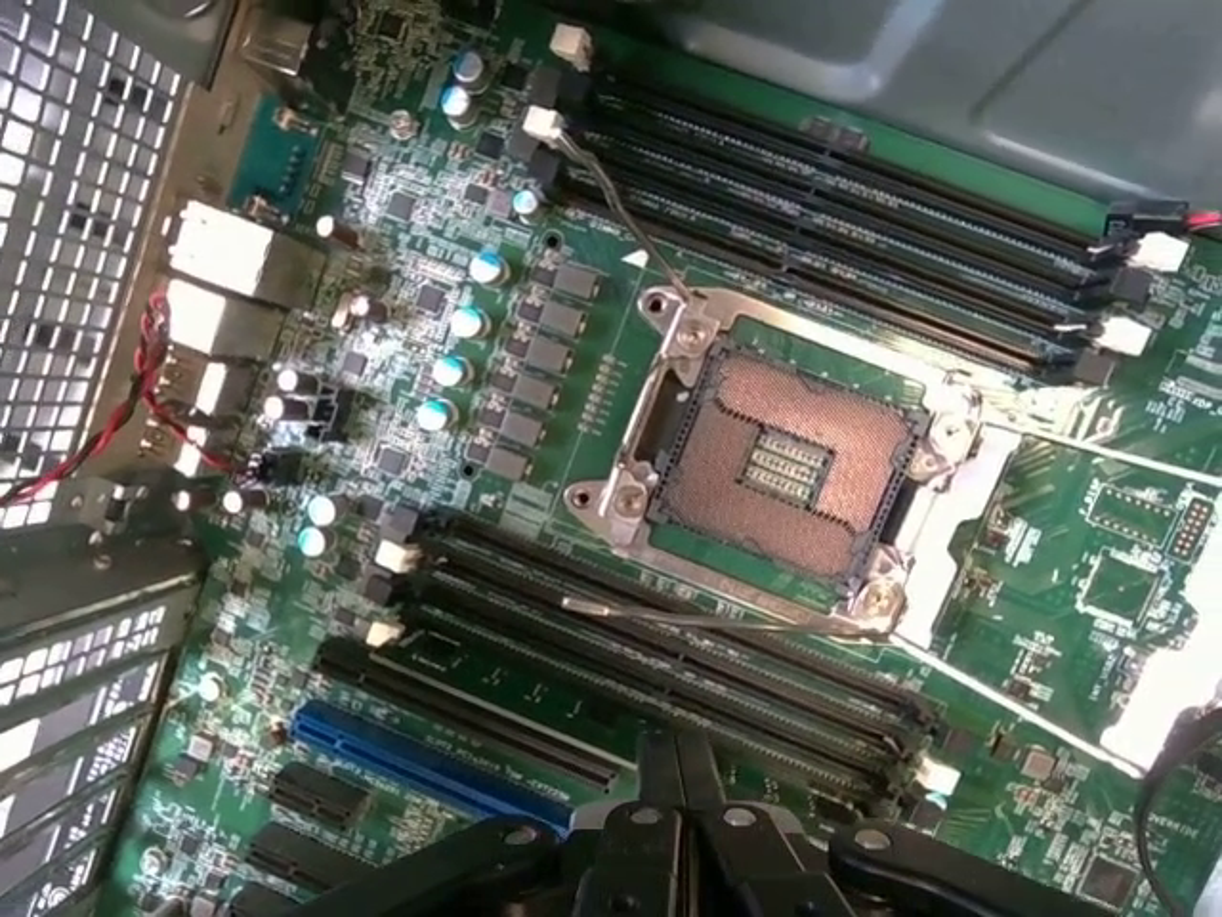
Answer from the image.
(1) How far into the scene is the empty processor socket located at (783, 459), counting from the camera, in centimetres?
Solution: 20.0
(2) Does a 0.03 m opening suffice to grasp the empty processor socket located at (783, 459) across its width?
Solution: no
